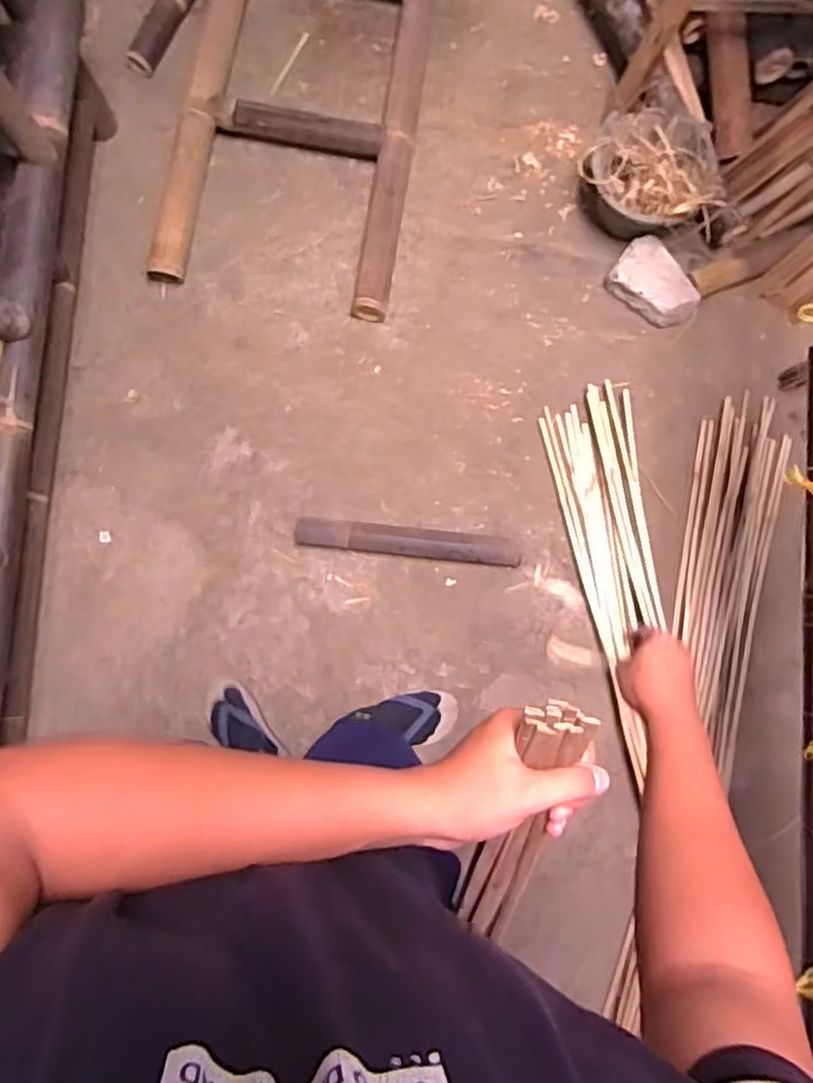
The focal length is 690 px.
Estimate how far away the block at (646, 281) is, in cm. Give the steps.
Opposite edges: (620, 255), (695, 312)
Actual span ≈ 21.4 cm
Span in pixels = sqrt((695 - 620)^2 + (312 - 255)^2) = 94 px
Depth = focal length * actual span / span in pixels = 690 * 21.4 / 94 = 157.1 cm
